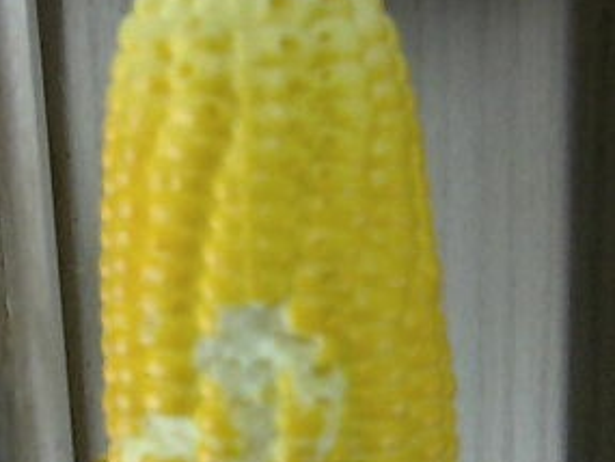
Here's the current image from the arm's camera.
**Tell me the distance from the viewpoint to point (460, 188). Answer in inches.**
9.8 in

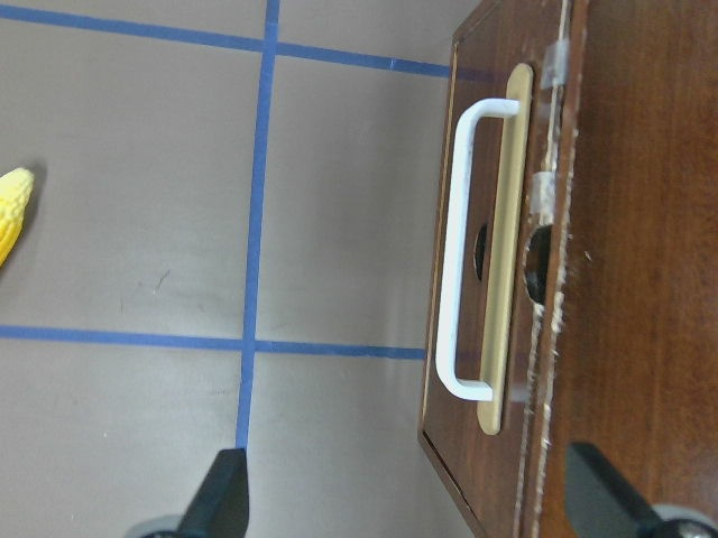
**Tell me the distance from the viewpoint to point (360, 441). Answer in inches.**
18.0 in

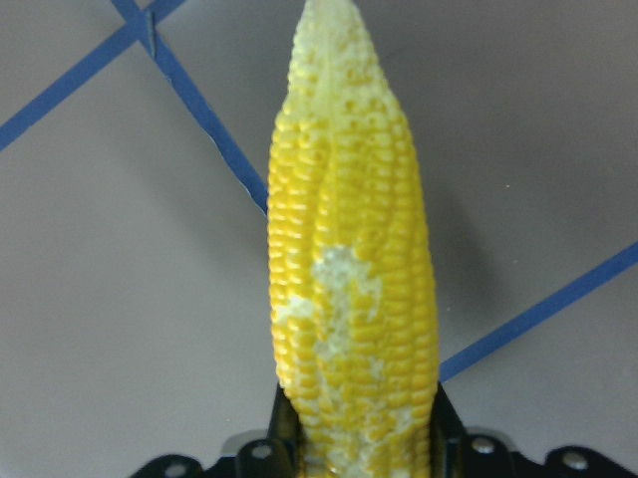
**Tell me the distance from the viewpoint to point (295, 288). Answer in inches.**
4.5 in

